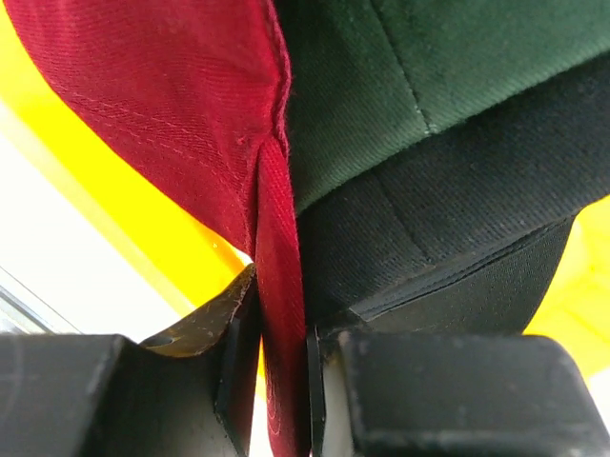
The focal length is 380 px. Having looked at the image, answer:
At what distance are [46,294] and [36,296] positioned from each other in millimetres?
10

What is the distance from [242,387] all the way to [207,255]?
0.134m

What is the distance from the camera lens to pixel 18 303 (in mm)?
250

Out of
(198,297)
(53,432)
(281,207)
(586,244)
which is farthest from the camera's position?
(586,244)

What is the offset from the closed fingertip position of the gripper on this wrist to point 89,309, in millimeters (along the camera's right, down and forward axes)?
(-136, 36, 102)

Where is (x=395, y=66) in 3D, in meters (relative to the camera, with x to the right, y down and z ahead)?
(0.023, -0.040, 0.089)

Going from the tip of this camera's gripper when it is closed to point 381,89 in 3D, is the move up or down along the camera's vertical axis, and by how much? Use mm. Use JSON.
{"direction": "up", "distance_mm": 51}

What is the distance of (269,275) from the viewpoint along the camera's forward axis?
0.319ft

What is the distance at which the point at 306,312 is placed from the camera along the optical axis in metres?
0.096

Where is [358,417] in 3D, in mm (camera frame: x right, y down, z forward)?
(5, 15, 30)

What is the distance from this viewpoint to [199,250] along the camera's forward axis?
20.4 cm

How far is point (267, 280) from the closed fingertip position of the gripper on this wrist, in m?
0.051

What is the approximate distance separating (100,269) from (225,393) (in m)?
0.212

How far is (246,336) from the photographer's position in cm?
8.7

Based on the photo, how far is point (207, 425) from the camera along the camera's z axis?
0.202 feet

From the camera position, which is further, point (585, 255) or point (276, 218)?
point (585, 255)

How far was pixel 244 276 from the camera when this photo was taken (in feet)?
0.423

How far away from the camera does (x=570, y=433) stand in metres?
0.028

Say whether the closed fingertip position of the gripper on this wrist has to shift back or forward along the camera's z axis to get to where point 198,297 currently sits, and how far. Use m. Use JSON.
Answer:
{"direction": "forward", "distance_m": 0.041}

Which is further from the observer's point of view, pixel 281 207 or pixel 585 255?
pixel 585 255

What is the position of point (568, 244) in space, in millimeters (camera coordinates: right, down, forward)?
(194, 9, 265)

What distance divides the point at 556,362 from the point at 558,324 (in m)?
0.296

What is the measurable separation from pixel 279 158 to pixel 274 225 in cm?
1.6

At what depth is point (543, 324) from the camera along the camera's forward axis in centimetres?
27.5

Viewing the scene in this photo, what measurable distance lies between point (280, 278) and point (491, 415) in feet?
0.216

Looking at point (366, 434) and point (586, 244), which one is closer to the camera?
point (366, 434)

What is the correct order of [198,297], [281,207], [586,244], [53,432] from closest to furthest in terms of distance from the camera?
[53,432] → [281,207] → [198,297] → [586,244]
